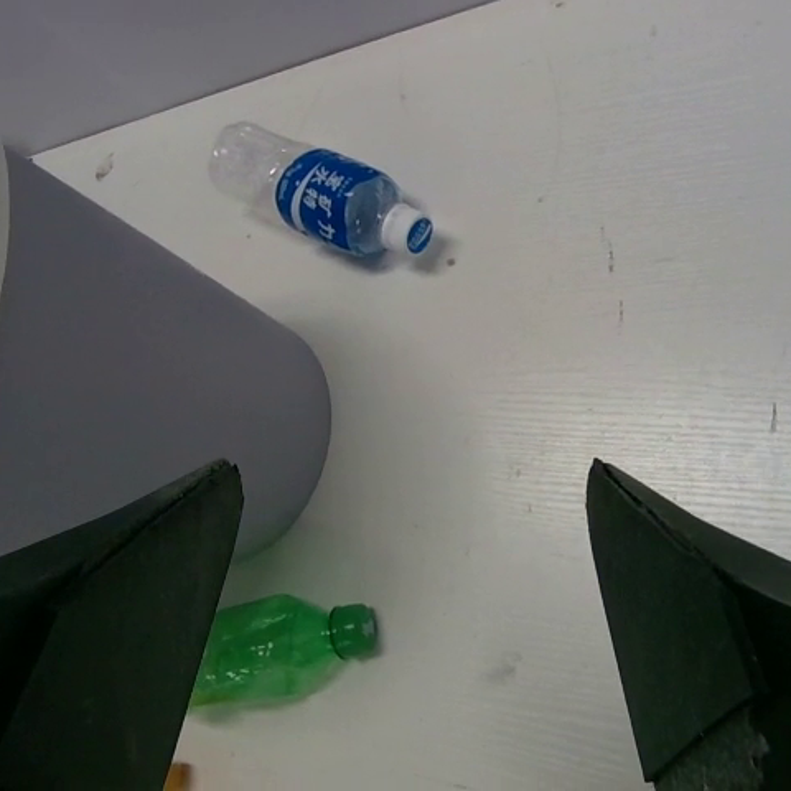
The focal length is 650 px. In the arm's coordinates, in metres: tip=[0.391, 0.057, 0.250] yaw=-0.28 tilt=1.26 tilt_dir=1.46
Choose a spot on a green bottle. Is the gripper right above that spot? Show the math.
Green bottle: at (277, 646)
Spot straight below the gripper: (632, 562)
Offset right in the picture ~ -0.212 m
Offset up in the picture ~ -0.047 m
Picture right, in the arm's axes = (cos(yaw), sin(yaw)) = (cos(-0.28), sin(-0.28)) = (0.961, -0.276)
Picture up, in the arm's axes = (-sin(yaw), cos(yaw)) = (0.276, 0.961)
Move = offset right * picture right + offset up * picture up = -0.212 * (0.961, -0.276) + (-0.047) * (0.276, 0.961) = (-0.217, 0.013) m
New position = tip + move = (0.391, 0.057) + (-0.217, 0.013) = (0.174, 0.070) m
Distance to move = sqrt((-0.217)**2 + 0.013**2) = 0.217 m
Lined up (within 0.02 m)? 0.217 >= 0.02, so no
